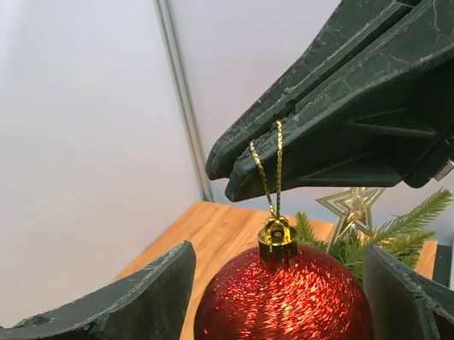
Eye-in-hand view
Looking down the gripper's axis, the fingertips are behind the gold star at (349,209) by eleven centimetres.
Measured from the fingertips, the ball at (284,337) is five centimetres away.
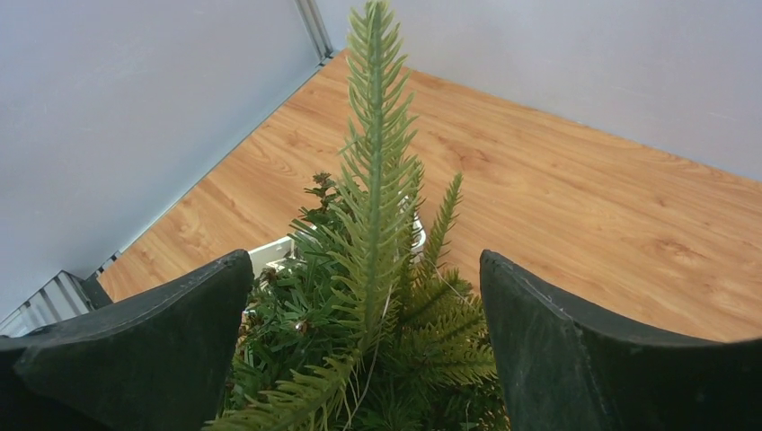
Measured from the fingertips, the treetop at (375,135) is six centimetres away.
